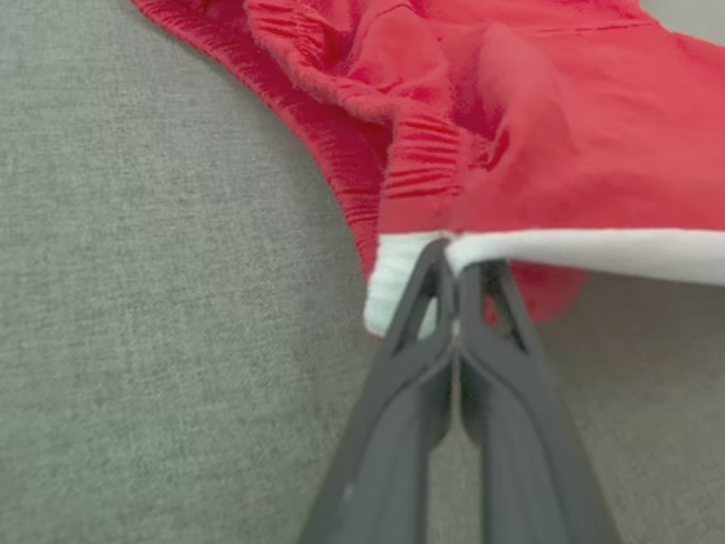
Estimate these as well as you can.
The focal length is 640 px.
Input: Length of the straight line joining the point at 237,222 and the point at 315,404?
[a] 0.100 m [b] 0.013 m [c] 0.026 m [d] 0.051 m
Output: d
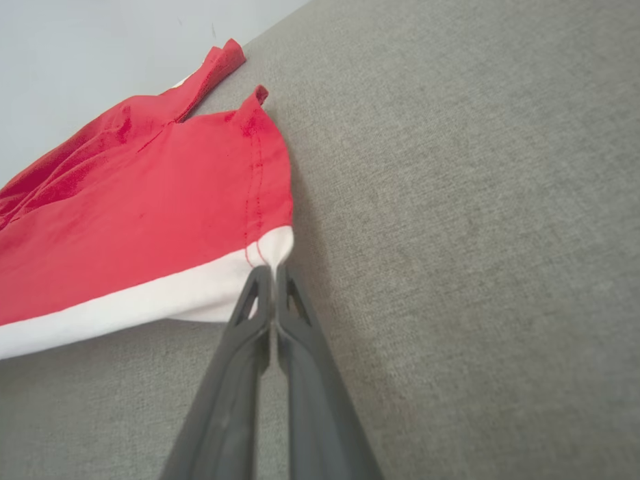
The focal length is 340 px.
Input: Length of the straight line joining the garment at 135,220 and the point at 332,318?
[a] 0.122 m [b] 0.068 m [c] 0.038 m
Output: a
